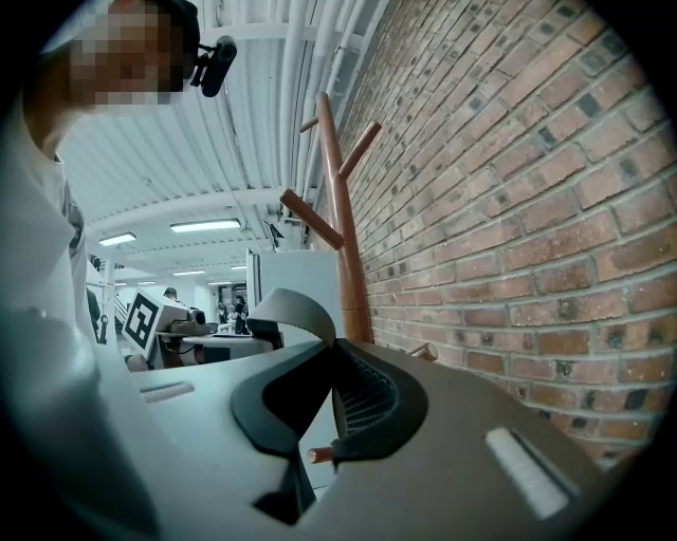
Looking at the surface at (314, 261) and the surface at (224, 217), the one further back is the surface at (224, 217).
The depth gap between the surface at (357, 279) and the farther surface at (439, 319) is 230 millimetres.
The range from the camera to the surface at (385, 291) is 694 millimetres.
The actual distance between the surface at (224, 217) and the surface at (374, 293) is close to 2984 millimetres.
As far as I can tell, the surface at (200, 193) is 1790 millimetres from the camera.
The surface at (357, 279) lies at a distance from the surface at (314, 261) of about 605 millimetres.
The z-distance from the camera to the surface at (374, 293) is 790 millimetres.
